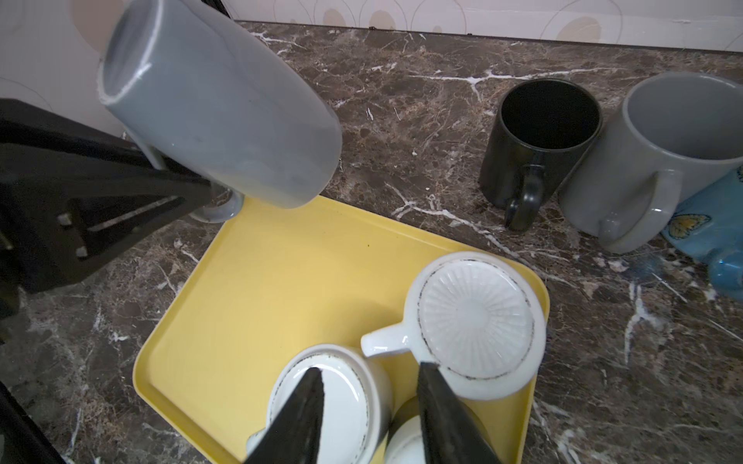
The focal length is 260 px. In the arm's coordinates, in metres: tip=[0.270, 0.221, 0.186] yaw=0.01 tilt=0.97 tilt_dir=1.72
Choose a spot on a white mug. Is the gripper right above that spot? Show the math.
White mug: at (470, 326)
Spot straight below the gripper: (406, 377)
Gap right in the image ≈ 0.051 m
Gap up in the image ≈ 0.027 m
Image right, in the arm's axes = (cos(yaw), sin(yaw)) = (cos(0.01), sin(0.01)) = (1.000, 0.010)
Image up, in the arm's axes = (-sin(yaw), cos(yaw)) = (-0.010, 1.000)
Move = gap right × image right + gap up × image up = 0.051 × (1.000, 0.010) + 0.027 × (-0.010, 1.000) = (0.051, 0.028) m
Target = tip + move = (0.270, 0.221) + (0.051, 0.028) = (0.321, 0.249) m
Distance to move = √(0.051² + 0.028²) = 0.058 m
Lined up (within 0.02 m)? 0.058 ≥ 0.02, so no
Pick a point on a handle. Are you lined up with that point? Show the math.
Handle: at (388, 340)
Spot straight below the gripper: (406, 377)
Gap right in the image ≈ -0.005 m
Gap up in the image ≈ 0.022 m
Image right, in the arm's axes = (cos(yaw), sin(yaw)) = (cos(0.01), sin(0.01)) = (1.000, 0.010)
Image up, in the arm's axes = (-sin(yaw), cos(yaw)) = (-0.010, 1.000)
Move = gap right × image right + gap up × image up = -0.005 × (1.000, 0.010) + 0.022 × (-0.010, 1.000) = (-0.005, 0.022) m
Target = tip + move = (0.270, 0.221) + (-0.005, 0.022) = (0.265, 0.243) m
Distance to move = √((-0.005)² + 0.022²) = 0.023 m
Lined up (within 0.02 m)? 0.023 ≥ 0.02, so no
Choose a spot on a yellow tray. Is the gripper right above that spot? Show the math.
Yellow tray: at (303, 277)
Spot straight below the gripper: (406, 377)
Gap right in the image ≈ -0.113 m
Gap up in the image ≈ 0.098 m
Image right, in the arm's axes = (cos(yaw), sin(yaw)) = (cos(0.01), sin(0.01)) = (1.000, 0.010)
Image up, in the arm's axes = (-sin(yaw), cos(yaw)) = (-0.010, 1.000)
Move = gap right × image right + gap up × image up = -0.113 × (1.000, 0.010) + 0.098 × (-0.010, 1.000) = (-0.114, 0.097) m
Target = tip + move = (0.270, 0.221) + (-0.114, 0.097) = (0.156, 0.318) m
Distance to move = √((-0.114)² + 0.097²) = 0.150 m
Lined up (within 0.02 m)? 0.150 ≥ 0.02, so no
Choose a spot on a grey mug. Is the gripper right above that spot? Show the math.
Grey mug: at (636, 173)
Spot straight below the gripper: (406, 377)
Gap right in the image ≈ 0.186 m
Gap up in the image ≈ 0.123 m
Image right, in the arm's axes = (cos(yaw), sin(yaw)) = (cos(0.01), sin(0.01)) = (1.000, 0.010)
Image up, in the arm's axes = (-sin(yaw), cos(yaw)) = (-0.010, 1.000)
Move = gap right × image right + gap up × image up = 0.186 × (1.000, 0.010) + 0.123 × (-0.010, 1.000) = (0.185, 0.125) m
Target = tip + move = (0.270, 0.221) + (0.185, 0.125) = (0.455, 0.346) m
Distance to move = √(0.185² + 0.125²) = 0.223 m
Lined up (within 0.02 m)? 0.223 ≥ 0.02, so no
